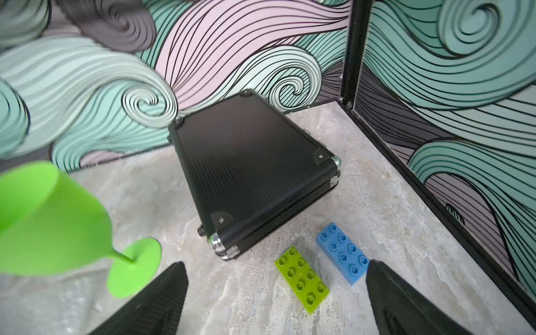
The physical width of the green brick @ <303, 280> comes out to three centimetres.
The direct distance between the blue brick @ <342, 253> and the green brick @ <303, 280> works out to six centimetres.
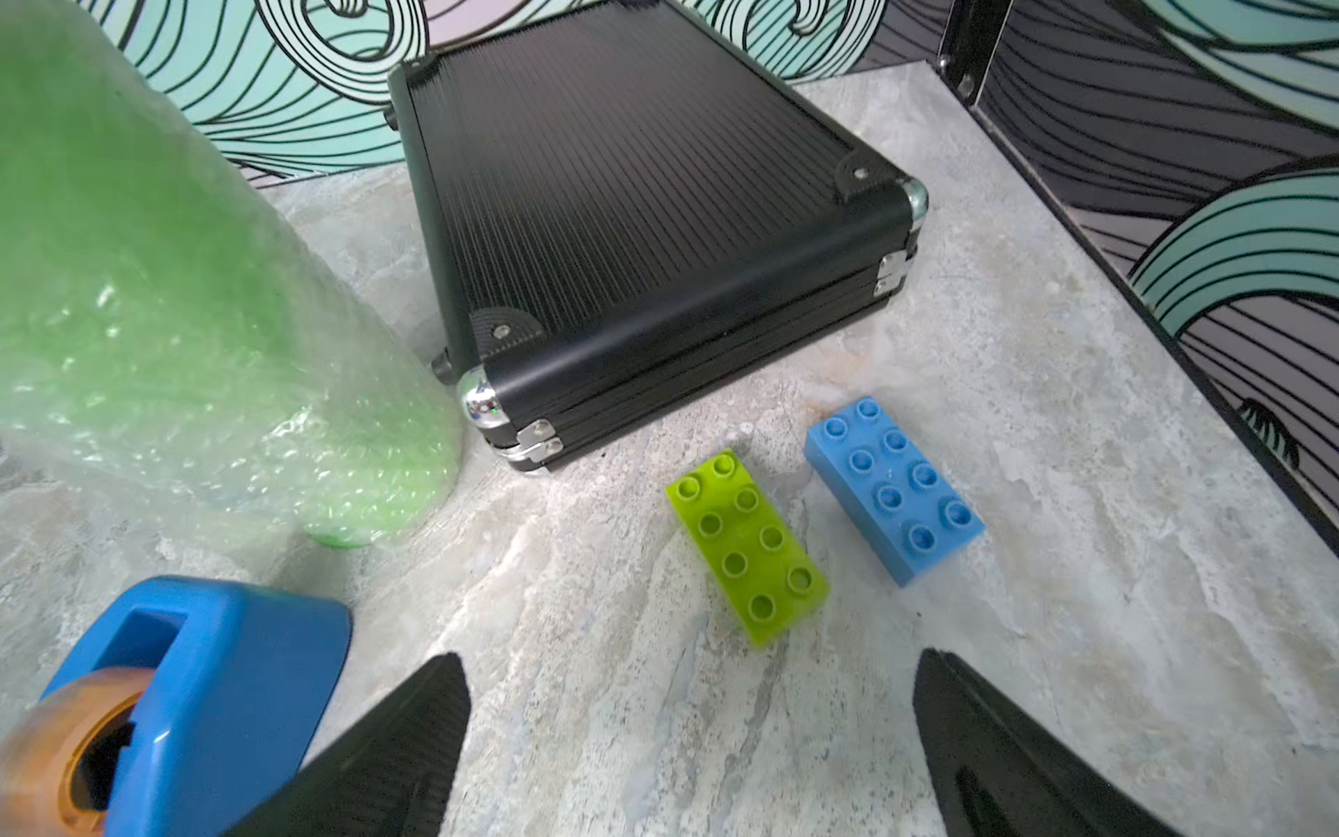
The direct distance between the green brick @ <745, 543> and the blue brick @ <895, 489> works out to six centimetres.
